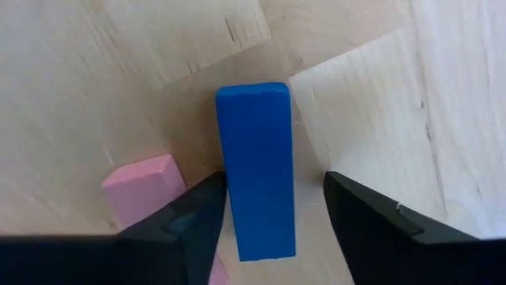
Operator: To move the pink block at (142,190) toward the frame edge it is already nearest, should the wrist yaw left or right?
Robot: right
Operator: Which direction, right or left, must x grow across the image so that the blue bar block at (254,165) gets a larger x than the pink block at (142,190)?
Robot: right
